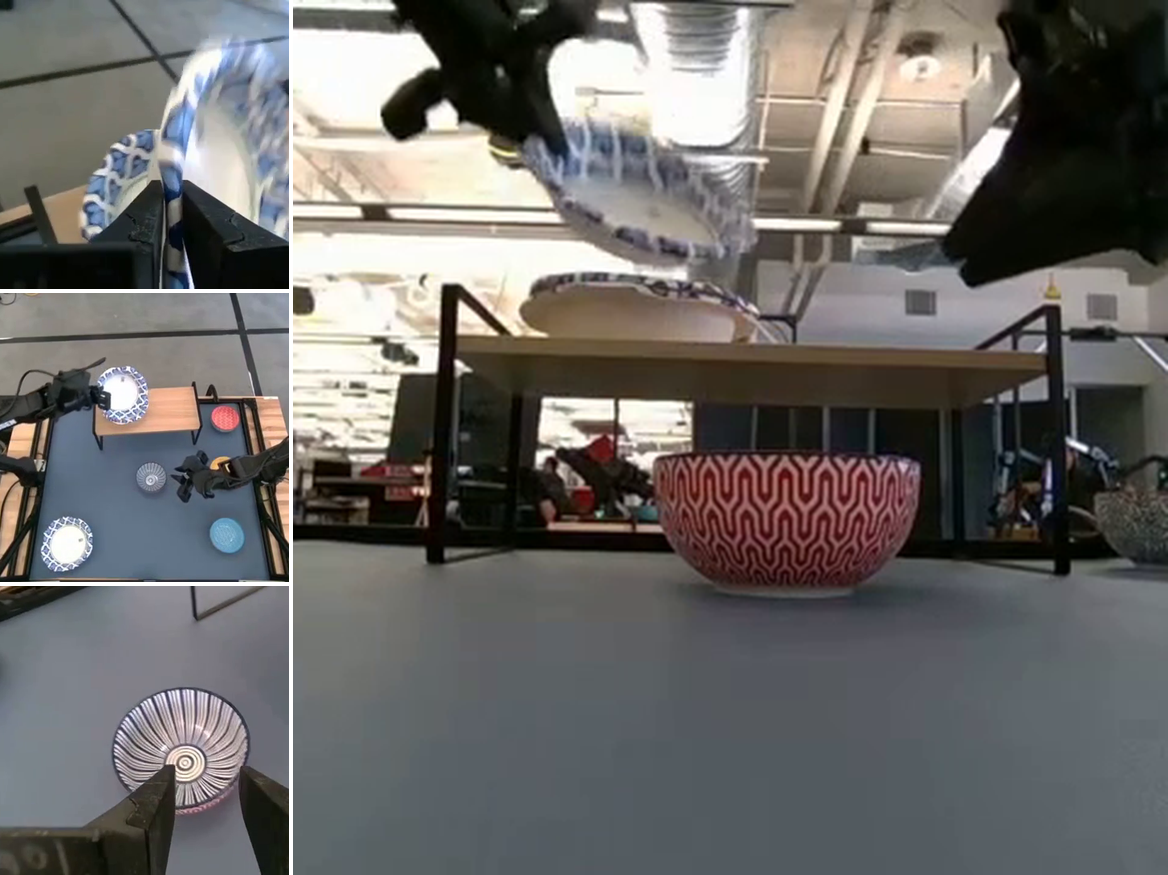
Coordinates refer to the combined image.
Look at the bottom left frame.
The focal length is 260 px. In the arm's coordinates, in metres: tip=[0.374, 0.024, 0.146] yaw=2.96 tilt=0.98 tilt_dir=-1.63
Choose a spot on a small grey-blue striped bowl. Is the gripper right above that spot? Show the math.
Small grey-blue striped bowl: at (180, 754)
Where the gripper would land: (223, 843)
Error right in the image: about -0.035 m
Error up in the image: about 0.084 m
Image right, in the arm's axes = (cos(yaw), sin(yaw)) = (cos(2.96), sin(2.96)) = (-0.984, 0.181)
Image up, in the arm's axes = (-sin(yaw), cos(yaw)) = (-0.181, -0.984)
Move = error right * image right + error up * image up = -0.035 * (-0.984, 0.181) + 0.084 * (-0.181, -0.984) = (0.019, -0.089) m
Target = tip + move = (0.374, 0.024) + (0.019, -0.089) = (0.393, -0.065) m
Length of the move = sqrt(0.019^2 + (-0.089)^2) = 0.091 m
Lined up (within 0.02 m)? 0.091 >= 0.02, so no
